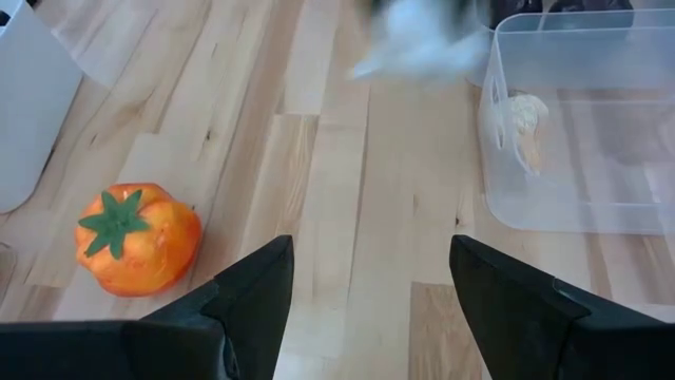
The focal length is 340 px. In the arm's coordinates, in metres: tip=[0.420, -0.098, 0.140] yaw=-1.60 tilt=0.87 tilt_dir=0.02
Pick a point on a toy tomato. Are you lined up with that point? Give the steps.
Toy tomato: at (139, 228)
Going straight down, the gripper lands at: (369, 326)
Gap right in the picture ≈ -0.143 m
Gap up in the picture ≈ 0.050 m
Picture right, in the arm's axes = (cos(yaw), sin(yaw)) = (cos(-1.60), sin(-1.60)) = (-0.029, -1.000)
Picture up, in the arm's axes = (-sin(yaw), cos(yaw)) = (1.000, -0.029)
Move = gap right · picture right + gap up · picture up = -0.143 · (-0.029, -1.000) + 0.050 · (1.000, -0.029) = (0.054, 0.142) m
New position = tip + move = (0.420, -0.098) + (0.054, 0.142) = (0.474, 0.044) m
Length of the move = √(0.054² + 0.142²) = 0.152 m
Lined up (within 0.02 m)? 0.152 ≥ 0.02, so no
